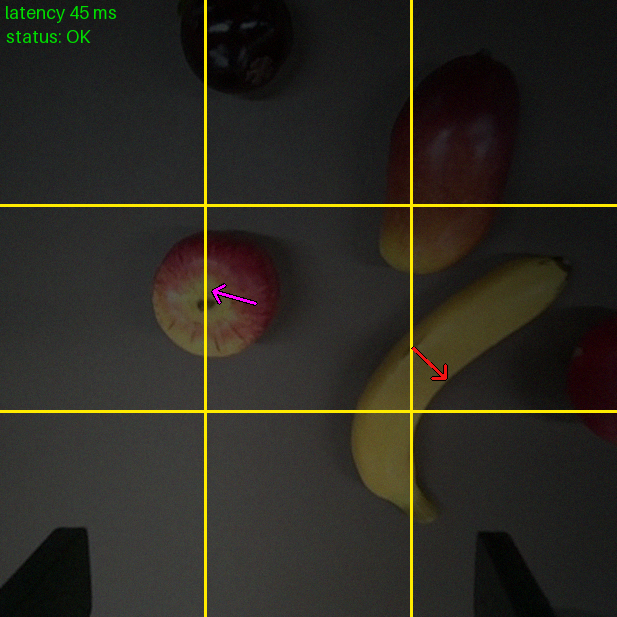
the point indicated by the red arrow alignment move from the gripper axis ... 0.082 metres right and 0.007 metres up
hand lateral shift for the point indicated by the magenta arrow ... 0.050 metres left
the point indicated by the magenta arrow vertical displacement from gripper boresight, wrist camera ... 0.060 metres up
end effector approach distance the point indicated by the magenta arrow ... 0.200 metres
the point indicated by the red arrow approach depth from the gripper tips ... 0.225 metres
